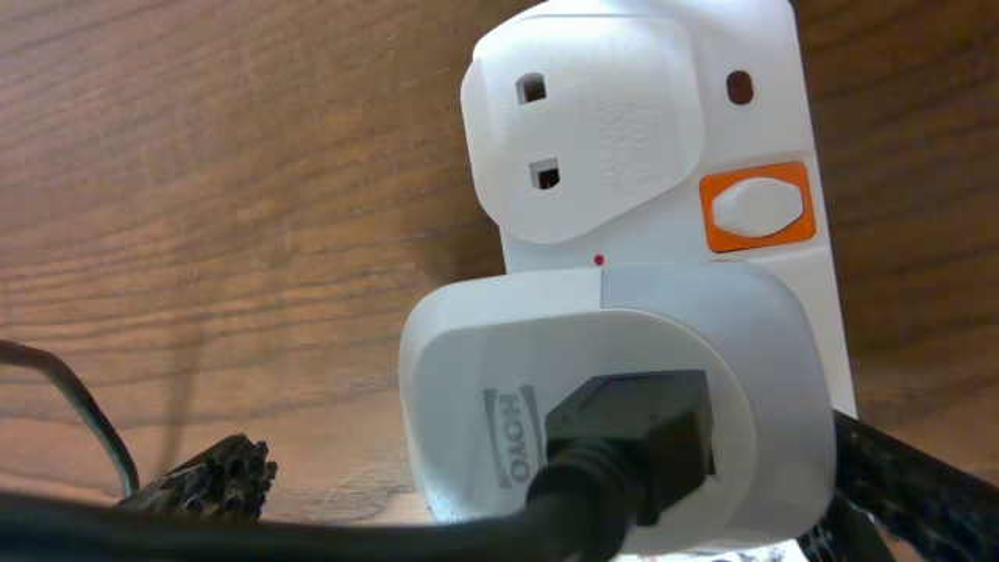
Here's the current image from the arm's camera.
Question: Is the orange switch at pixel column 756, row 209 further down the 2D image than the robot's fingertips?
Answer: No.

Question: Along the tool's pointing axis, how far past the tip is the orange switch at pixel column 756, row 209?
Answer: Roughly 2.4 centimetres.

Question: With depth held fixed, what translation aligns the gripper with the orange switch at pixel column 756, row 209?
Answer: 5.1 centimetres to the right and 4.2 centimetres up should do it.

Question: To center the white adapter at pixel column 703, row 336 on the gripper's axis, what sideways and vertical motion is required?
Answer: The offset is 2.9 centimetres to the right and 3.5 centimetres up.

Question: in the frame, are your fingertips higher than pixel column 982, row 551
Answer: Yes.

